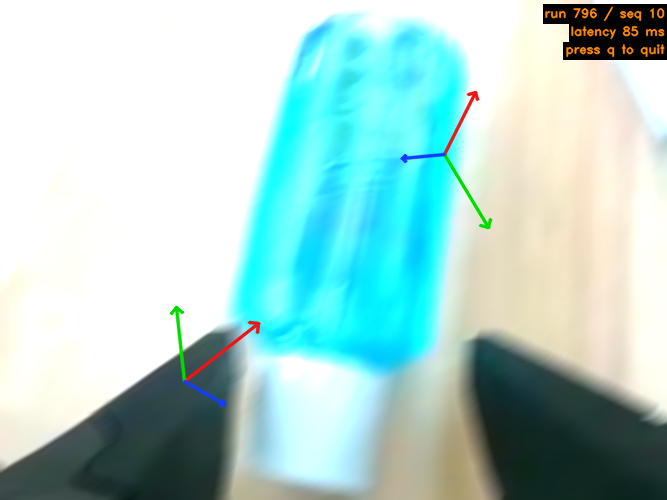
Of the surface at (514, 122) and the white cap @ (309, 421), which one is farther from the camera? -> surface at (514, 122)
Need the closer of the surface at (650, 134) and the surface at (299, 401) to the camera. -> surface at (299, 401)
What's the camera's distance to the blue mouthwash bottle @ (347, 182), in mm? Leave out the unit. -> 114
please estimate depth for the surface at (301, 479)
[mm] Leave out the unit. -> 106
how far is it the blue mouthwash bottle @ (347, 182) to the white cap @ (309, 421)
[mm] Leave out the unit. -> 41
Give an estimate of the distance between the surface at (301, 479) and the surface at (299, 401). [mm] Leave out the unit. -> 13
